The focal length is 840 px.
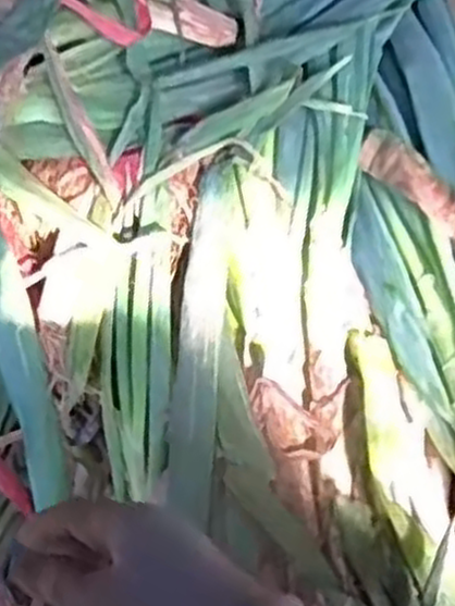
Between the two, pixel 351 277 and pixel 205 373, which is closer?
pixel 205 373

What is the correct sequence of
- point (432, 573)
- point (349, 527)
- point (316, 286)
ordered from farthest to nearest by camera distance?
1. point (316, 286)
2. point (349, 527)
3. point (432, 573)

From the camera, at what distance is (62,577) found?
0.393 metres

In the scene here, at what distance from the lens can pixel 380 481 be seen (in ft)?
1.903

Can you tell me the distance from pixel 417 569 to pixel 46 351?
0.291 m

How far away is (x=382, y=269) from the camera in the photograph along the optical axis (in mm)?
669

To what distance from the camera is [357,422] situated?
24.44 inches

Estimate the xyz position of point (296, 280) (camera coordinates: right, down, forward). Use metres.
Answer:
(0.054, -0.016, 0.678)

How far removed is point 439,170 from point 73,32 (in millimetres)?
292

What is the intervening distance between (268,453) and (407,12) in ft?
1.277

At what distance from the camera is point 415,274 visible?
668mm

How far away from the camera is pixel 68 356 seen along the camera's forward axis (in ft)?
1.895

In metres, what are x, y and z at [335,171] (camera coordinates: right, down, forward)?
(0.084, -0.100, 0.689)

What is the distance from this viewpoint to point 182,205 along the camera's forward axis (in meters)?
0.668

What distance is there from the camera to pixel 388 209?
688 millimetres

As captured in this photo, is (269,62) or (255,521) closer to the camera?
(255,521)

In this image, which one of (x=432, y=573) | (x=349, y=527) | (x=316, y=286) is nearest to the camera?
(x=432, y=573)

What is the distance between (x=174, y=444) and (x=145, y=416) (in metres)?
0.034

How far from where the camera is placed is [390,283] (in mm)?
665

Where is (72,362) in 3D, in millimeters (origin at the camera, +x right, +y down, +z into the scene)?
(-108, 42, 580)

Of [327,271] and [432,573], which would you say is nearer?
[432,573]

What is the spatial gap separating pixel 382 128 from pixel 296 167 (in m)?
0.072

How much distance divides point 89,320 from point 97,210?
9.5 centimetres
